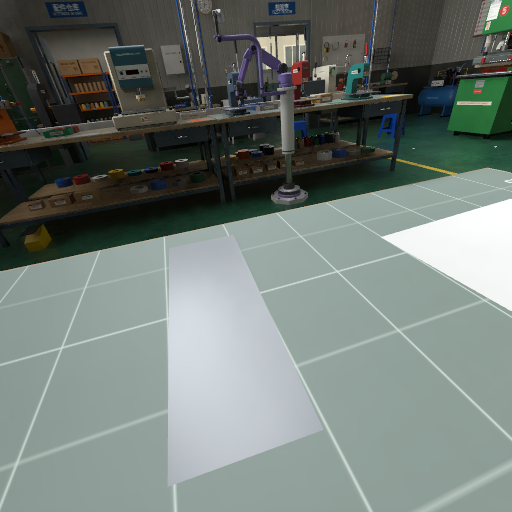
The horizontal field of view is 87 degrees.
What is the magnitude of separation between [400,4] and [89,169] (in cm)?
775.5

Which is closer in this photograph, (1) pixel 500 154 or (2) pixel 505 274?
(2) pixel 505 274

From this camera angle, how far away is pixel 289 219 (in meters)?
0.45

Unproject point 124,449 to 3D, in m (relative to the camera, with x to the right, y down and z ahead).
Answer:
(-0.087, 0.127, 0.175)

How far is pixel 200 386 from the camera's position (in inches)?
8.18

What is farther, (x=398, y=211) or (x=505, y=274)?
(x=398, y=211)

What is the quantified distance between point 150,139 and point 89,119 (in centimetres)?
414.7

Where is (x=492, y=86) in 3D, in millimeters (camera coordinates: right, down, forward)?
(3441, -2467, 3878)

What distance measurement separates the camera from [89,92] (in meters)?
7.71

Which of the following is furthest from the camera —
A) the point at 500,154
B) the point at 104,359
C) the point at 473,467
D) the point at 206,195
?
the point at 500,154

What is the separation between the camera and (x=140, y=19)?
4.95 m

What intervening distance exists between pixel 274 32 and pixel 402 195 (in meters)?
10.93

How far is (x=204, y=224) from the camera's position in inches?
95.09

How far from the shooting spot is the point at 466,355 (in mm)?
210

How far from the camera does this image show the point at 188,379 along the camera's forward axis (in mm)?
214

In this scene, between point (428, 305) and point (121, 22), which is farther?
point (121, 22)

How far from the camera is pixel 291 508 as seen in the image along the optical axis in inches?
5.65

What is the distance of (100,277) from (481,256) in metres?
0.48

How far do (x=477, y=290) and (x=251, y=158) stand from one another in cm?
355.9

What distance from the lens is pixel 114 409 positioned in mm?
199

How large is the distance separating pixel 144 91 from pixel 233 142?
372.3 centimetres

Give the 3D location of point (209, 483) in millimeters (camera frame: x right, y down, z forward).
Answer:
(-27, 133, 156)

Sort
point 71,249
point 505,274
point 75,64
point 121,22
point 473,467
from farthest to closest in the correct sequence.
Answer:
1. point 75,64
2. point 121,22
3. point 71,249
4. point 505,274
5. point 473,467
